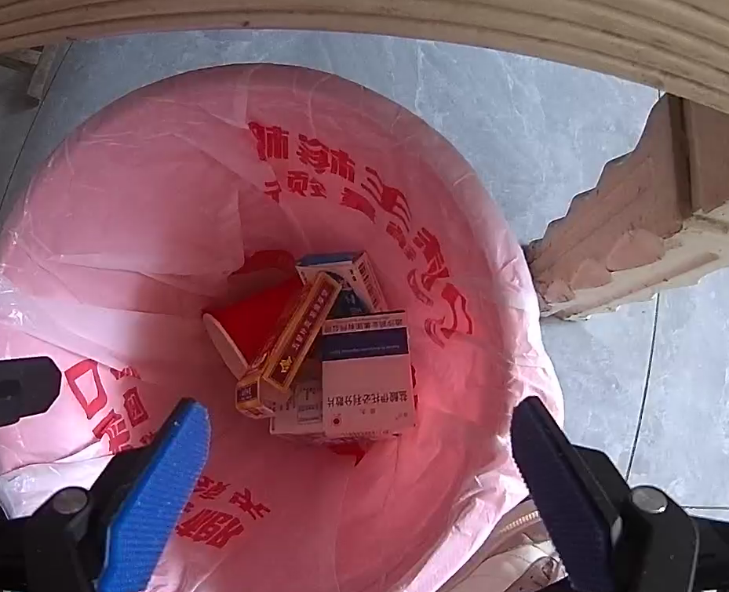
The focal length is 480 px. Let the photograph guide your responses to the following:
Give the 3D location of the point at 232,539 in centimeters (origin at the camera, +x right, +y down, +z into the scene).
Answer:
(-7.2, 13.6, 23.6)

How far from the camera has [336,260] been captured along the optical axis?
34.6cm

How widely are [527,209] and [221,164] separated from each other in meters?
0.315

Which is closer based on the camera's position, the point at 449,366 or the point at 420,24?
the point at 420,24

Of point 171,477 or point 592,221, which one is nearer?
point 171,477

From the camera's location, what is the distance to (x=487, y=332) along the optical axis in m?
0.184

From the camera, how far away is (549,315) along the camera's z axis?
1.372ft

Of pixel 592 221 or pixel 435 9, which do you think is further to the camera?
pixel 592 221

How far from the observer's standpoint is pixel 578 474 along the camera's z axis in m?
0.079

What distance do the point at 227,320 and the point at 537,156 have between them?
1.113ft

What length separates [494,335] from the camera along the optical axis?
17.6 centimetres

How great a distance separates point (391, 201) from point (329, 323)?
0.121 meters

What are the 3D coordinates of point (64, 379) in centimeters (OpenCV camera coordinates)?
(-17.1, 5.0, 23.5)

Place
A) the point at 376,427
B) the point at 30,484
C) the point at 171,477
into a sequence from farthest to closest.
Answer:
the point at 376,427 → the point at 30,484 → the point at 171,477

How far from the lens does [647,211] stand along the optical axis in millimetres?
192

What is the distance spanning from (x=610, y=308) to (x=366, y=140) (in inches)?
10.12

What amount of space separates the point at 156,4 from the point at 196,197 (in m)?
0.178

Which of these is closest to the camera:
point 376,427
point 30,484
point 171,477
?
point 171,477

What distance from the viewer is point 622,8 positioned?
0.247 ft

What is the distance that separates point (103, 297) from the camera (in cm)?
26.3

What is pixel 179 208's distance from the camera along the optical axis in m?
0.271

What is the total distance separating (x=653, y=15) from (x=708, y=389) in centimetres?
47.4

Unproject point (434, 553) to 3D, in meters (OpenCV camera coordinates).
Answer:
(0.025, 0.093, 0.155)
